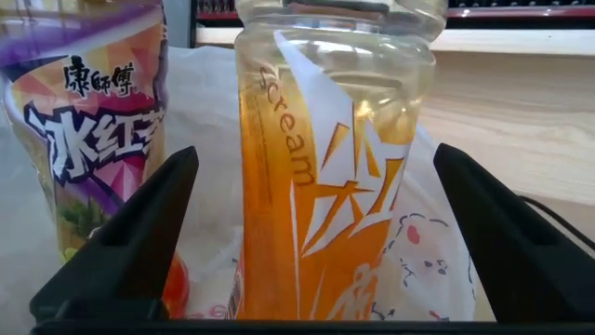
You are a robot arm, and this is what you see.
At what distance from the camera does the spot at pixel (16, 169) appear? About 19.4 cm from the camera.
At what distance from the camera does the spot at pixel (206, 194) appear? About 26.9 cm from the camera.
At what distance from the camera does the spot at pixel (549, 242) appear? About 7.7 cm from the camera.
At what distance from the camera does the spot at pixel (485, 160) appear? About 39.2 cm from the camera.
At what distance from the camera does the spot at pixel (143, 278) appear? About 7.6 cm from the camera.
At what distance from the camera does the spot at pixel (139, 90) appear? About 12.4 cm from the camera.
